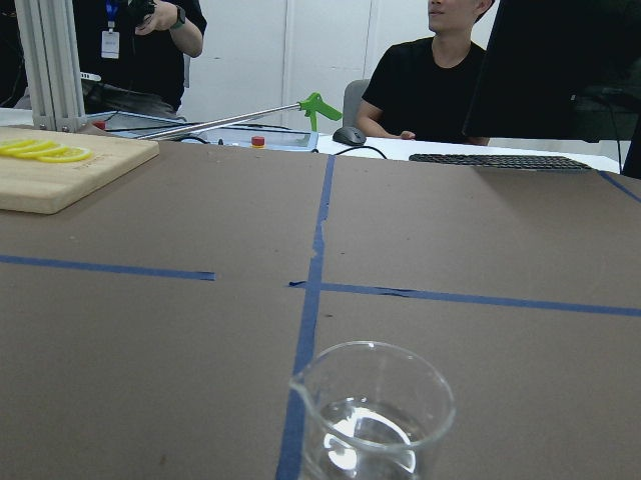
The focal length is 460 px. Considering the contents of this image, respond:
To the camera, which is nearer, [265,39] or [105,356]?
[105,356]

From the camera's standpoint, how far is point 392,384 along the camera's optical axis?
21.5cm

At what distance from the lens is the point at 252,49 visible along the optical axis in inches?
94.89

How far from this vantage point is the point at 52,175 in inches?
17.96

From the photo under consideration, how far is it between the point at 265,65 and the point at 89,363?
2.412 metres

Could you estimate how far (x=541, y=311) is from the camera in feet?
1.063

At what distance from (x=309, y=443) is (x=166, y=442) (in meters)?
0.062

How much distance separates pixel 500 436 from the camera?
0.217 meters

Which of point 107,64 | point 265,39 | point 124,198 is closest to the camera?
point 124,198

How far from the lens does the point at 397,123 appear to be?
1.637m

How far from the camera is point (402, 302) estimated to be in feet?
1.054

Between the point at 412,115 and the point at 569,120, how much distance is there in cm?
86.7

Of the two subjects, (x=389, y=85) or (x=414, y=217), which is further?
(x=389, y=85)

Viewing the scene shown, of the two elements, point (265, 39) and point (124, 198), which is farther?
point (265, 39)

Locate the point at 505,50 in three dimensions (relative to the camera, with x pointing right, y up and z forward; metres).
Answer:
(0.272, 0.279, 0.684)

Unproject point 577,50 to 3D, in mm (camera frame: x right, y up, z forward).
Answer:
(394, 290, 712)

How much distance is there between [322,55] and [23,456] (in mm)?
2458

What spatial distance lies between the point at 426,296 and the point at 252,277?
0.412 feet

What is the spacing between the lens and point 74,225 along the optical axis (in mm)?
397

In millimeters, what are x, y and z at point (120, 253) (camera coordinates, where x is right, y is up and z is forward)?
(-154, -12, 355)

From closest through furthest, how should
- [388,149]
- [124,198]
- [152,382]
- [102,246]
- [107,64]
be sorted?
[152,382]
[102,246]
[124,198]
[388,149]
[107,64]

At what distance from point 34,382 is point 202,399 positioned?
8.3cm

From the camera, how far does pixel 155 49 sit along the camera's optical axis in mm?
1574
